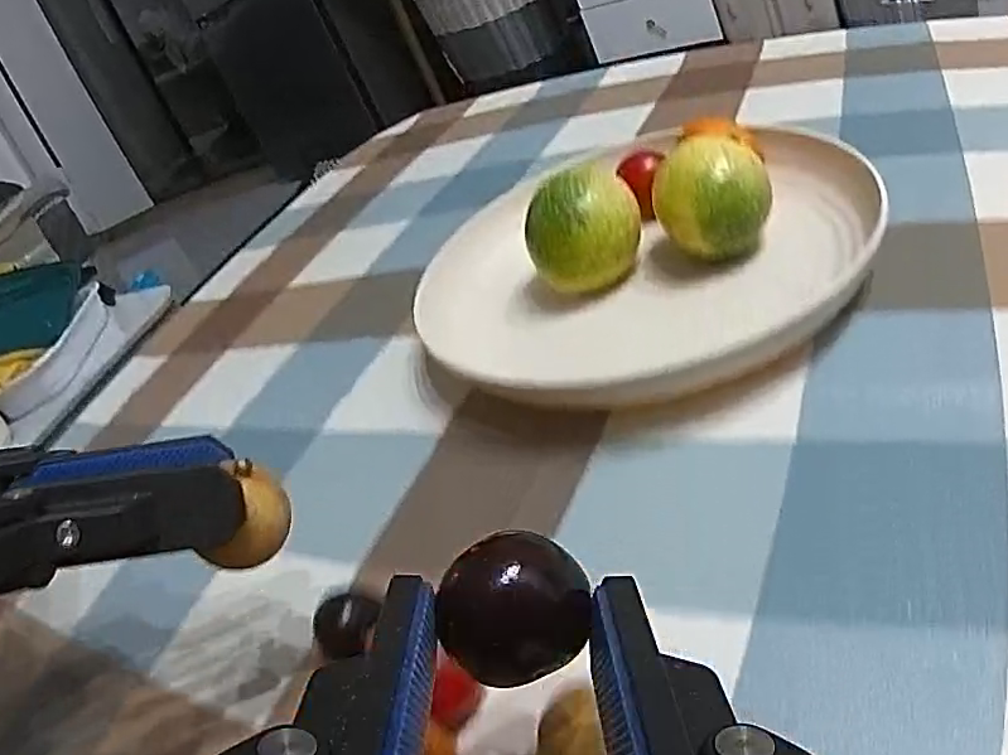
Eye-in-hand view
### If the plate at x=679, y=328 were picked up and set down at the brown fruit at x=266, y=509, which way would it have moved across the image: left or right?
(A) left (B) right
A

### The plate at x=679, y=328 stays where it is. Does the red fruit at x=456, y=697 need to be moved left or right to reach it?
(A) left (B) right
B

### Is the gripper opening of 3 inches too narrow to fit around the green fruit at x=582, y=224?
(A) No (B) Yes
A

### Going by the photo, to move the brown fruit at x=266, y=509 to where the green fruit at x=582, y=224 is, would you go right or left?
(A) left (B) right
B

### With respect to the camera, is the brown fruit at x=266, y=509 moved farther or closer when it's brought to the plate at x=679, y=328?
(A) closer (B) farther
B

### Depth from the camera, the red fruit at x=456, y=697 as reference: is the plate at x=679, y=328 closer or farther?
(A) closer (B) farther
B

### If the robot picked up the green fruit at x=582, y=224 and carried it to the brown fruit at x=266, y=509, would that object end up farther from the camera or closer to it than where it started?
(A) closer (B) farther
A

